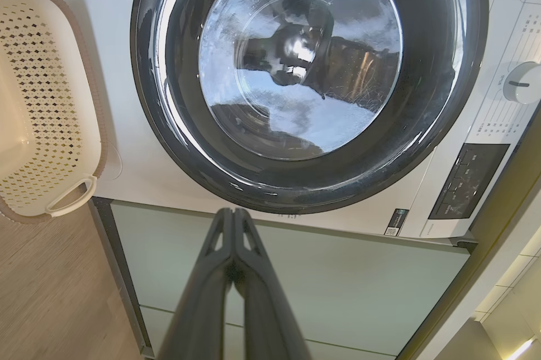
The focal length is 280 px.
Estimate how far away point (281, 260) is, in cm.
66.1
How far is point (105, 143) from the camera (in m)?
0.514
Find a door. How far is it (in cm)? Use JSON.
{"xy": [441, 95], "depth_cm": 37.9}
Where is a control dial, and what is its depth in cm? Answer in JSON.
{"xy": [526, 82], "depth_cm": 37.2}
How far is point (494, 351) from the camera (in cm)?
116.7
